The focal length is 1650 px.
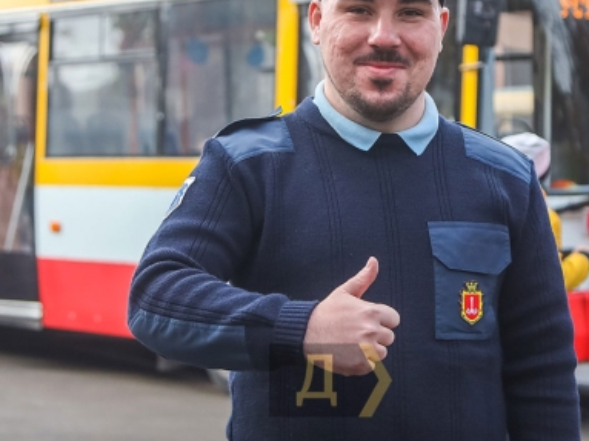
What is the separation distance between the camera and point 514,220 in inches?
109

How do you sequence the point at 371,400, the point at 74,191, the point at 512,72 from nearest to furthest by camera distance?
the point at 371,400 < the point at 512,72 < the point at 74,191

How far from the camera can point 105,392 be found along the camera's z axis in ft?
37.7

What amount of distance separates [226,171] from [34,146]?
34.7 feet

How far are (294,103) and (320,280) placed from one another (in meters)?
8.13

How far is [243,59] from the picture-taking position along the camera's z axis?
11276 mm

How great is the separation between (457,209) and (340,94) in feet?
0.89

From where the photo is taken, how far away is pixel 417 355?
2.61 metres

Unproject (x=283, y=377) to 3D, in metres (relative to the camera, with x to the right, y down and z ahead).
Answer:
(-0.02, 0.25, 2.59)

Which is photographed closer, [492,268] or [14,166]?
[492,268]

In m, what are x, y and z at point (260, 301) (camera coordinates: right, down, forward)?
(-0.05, 0.12, 2.45)

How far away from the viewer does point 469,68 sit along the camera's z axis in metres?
9.57

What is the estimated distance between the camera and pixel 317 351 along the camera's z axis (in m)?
2.39

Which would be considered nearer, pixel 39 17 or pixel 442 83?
pixel 442 83

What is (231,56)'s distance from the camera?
11.4 metres

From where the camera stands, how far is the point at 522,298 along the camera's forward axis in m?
2.77

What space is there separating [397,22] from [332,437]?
685 millimetres

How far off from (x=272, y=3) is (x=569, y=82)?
229cm

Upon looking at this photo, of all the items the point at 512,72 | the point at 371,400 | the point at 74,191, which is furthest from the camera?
the point at 74,191

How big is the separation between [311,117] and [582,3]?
7.39 metres

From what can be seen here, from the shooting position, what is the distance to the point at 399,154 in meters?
2.69

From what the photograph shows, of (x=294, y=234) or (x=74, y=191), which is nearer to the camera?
(x=294, y=234)

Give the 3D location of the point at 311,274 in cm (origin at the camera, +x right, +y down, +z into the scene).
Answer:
(3, 9, 261)
